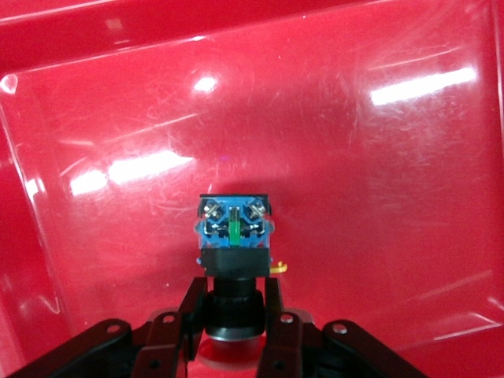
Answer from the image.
What's the distance to the blue relay socket located at [233, 222] from the camera position, in m? Tell me briefly.
Maybe 0.136 meters.
Along the viewing direction, how far away is the red tray located at [356, 112], in m? Tell me briefly.
I'd say 0.178 meters.
Before I do anything, I need to know how wide the blue relay socket located at [233, 222] is. In m, please. Tell me briefly.
0.031 meters
